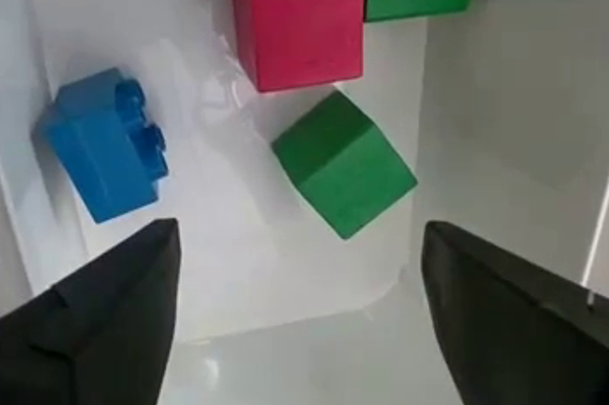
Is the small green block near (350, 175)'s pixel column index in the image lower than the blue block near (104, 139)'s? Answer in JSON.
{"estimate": "no"}
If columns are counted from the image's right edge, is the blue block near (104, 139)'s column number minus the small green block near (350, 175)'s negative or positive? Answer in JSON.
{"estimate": "positive"}
